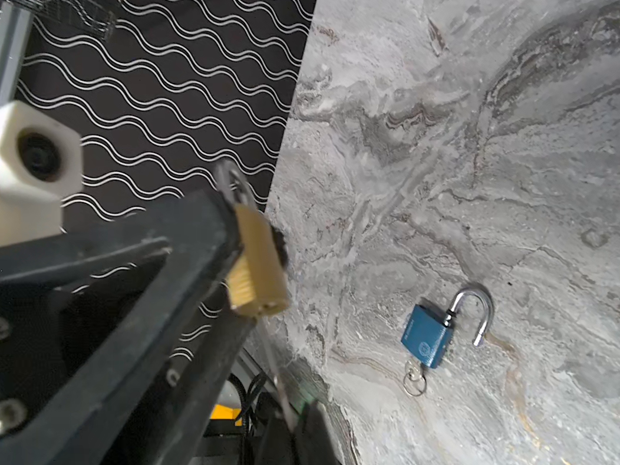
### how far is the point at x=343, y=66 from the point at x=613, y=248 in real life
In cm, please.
Around 38.4cm.

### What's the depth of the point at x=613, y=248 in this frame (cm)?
24.6cm, roughly.

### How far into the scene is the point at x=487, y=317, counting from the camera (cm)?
Roughly 29.9cm from the viewpoint.

